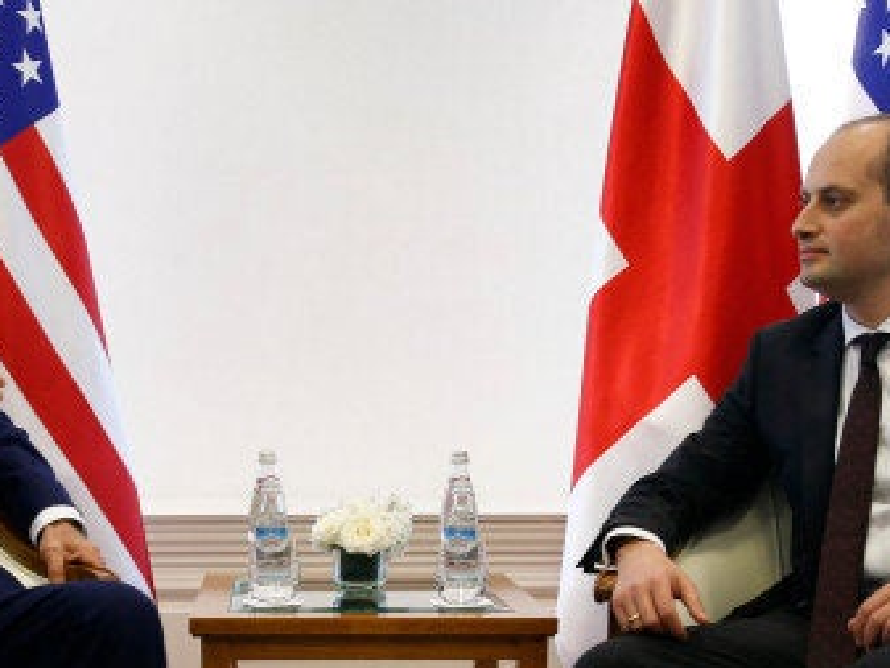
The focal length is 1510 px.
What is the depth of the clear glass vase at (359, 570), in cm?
291.2
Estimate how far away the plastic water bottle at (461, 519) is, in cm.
286.5
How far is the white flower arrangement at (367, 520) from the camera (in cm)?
285.8
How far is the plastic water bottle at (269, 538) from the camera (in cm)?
284.0
